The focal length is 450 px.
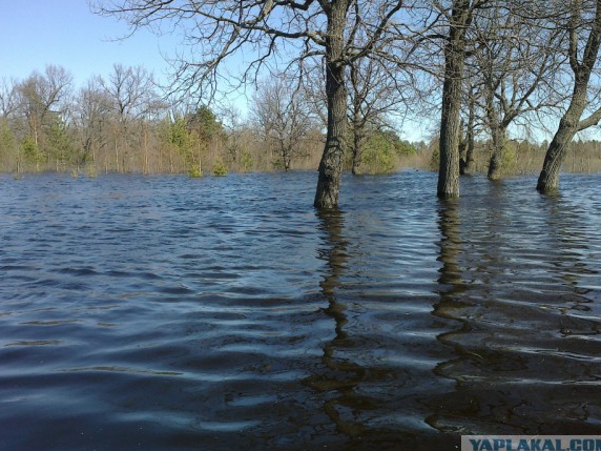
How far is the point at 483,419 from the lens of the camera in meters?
2.25

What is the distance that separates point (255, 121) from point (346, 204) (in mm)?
39593

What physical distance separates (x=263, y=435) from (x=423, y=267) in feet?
12.5

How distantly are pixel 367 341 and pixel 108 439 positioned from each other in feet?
5.89

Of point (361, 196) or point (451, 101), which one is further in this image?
point (361, 196)

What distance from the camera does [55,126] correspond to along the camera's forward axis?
5423 cm

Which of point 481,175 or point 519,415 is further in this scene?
point 481,175

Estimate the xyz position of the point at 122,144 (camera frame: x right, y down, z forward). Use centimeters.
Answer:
(-2212, -1005, 5662)

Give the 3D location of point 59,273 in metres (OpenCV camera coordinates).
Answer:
(-2.93, 0.59, 5.55)

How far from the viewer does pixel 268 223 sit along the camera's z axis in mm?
10122

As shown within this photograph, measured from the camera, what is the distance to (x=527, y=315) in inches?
147

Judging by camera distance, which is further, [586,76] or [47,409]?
[586,76]

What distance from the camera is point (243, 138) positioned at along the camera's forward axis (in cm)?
5342

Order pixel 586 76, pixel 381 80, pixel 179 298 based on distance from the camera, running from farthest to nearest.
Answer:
pixel 586 76 → pixel 381 80 → pixel 179 298

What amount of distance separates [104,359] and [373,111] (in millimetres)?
33391

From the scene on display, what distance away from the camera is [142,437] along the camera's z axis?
2169 millimetres

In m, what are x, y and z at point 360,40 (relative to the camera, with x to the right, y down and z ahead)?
(1.53, -4.67, 11.45)

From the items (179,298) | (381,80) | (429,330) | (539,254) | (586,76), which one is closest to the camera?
(429,330)

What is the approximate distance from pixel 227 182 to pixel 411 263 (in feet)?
77.8

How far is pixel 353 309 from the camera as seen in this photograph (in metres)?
4.00

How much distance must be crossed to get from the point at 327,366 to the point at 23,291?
364 centimetres

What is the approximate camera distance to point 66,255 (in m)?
6.63

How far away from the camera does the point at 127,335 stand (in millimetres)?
3518
